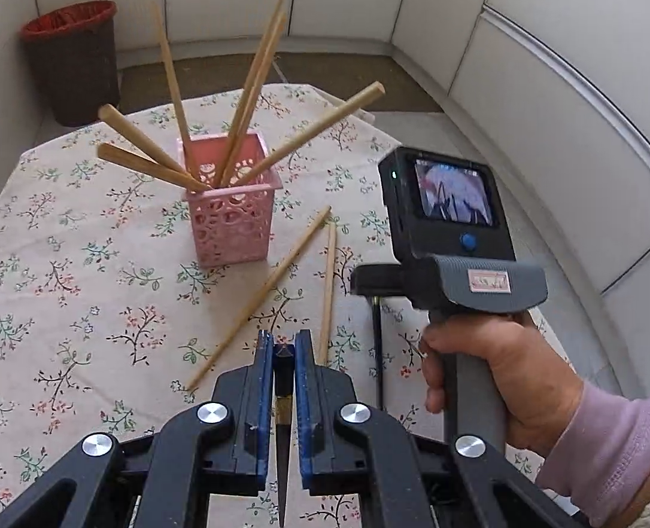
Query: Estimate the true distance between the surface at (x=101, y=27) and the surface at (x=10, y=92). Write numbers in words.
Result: twenty-eight centimetres
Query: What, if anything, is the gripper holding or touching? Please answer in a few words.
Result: A thin, dark, pointed object
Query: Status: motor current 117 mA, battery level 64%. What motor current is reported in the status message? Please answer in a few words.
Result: 117 mA
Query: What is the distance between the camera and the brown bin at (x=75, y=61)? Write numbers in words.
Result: sixty-three centimetres
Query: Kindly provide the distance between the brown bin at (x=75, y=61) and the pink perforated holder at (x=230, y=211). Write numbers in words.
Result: seventy-six centimetres
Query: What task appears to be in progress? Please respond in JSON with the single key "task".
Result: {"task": "placing wooden sticks into, or removing them from, a pink perforated holder"}
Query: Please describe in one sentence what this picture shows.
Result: A black gripper is positioned over a table covered with a floral cloth, on which a pink perforated holder contains several wooden sticks and further sticks lie loose, while a hand at the right grips a handheld device with a small screen.
